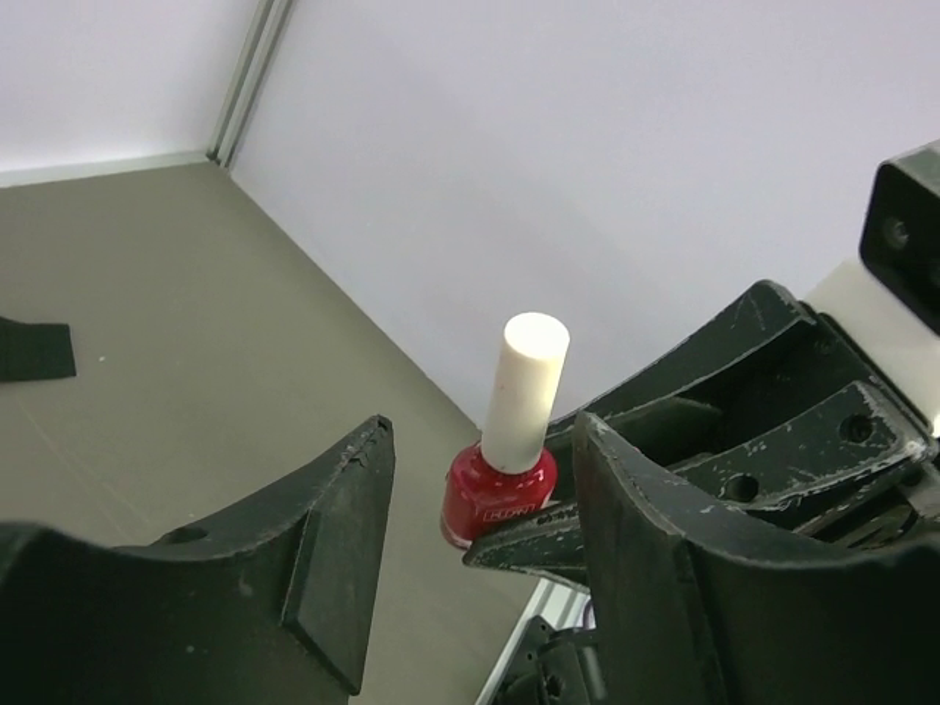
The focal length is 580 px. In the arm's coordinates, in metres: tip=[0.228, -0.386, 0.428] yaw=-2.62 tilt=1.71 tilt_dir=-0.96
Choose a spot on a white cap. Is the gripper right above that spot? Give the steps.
White cap: at (525, 384)
Where the gripper would land: (481, 427)
Gap right in the picture: about -0.002 m
Gap up in the picture: about -0.006 m (as if seen from straight overhead; perspective puts the point's pixel above the landing spot)
Picture right, in the arm's axes = (cos(yaw), sin(yaw)) = (cos(-2.62), sin(-2.62)) = (-0.867, -0.498)
Picture up, in the arm's axes = (-sin(yaw), cos(yaw)) = (0.498, -0.867)
Move = gap right * picture right + gap up * picture up = -0.002 * (-0.867, -0.498) + (-0.006) * (0.498, -0.867) = (-0.001, 0.006) m
Target = tip + move = (0.228, -0.386) + (-0.001, 0.006) = (0.227, -0.380) m
Length of the move = sqrt((-0.001)^2 + 0.006^2) = 0.006 m
Lined up (within 0.02 m)? 0.006 < 0.02, so yes
